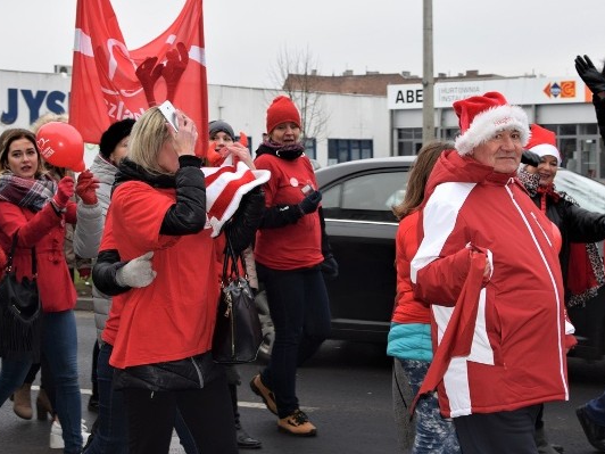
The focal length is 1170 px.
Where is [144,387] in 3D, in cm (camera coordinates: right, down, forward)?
(-55, 56, 410)

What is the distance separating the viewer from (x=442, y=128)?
52674 millimetres

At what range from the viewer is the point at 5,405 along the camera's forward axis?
25.5 feet

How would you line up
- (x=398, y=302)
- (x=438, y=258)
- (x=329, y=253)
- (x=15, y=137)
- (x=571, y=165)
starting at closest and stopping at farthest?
(x=438, y=258) → (x=398, y=302) → (x=15, y=137) → (x=329, y=253) → (x=571, y=165)

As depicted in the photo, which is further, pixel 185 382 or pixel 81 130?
pixel 81 130

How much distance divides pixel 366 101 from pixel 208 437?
5043 centimetres

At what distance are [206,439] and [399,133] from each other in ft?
170

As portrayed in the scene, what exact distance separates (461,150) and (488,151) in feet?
0.33

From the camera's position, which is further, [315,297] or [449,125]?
[449,125]

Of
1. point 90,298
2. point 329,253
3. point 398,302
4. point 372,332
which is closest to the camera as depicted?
point 398,302

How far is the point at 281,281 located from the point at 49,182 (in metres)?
1.45

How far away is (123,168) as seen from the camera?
4.16 meters

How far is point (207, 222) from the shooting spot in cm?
415

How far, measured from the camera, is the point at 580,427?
6966mm

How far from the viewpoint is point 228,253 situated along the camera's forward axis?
431 cm

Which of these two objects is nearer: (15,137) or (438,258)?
(438,258)

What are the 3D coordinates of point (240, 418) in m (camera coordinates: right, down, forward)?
(-0.39, 1.20, 7.37)

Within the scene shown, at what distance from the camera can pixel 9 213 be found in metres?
5.86

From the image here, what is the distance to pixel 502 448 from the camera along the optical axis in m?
3.78

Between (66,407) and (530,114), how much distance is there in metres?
46.6

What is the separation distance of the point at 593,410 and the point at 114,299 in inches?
117

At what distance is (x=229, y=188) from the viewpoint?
420 cm

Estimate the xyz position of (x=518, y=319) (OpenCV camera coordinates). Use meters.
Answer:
(0.70, 0.30, 3.76)
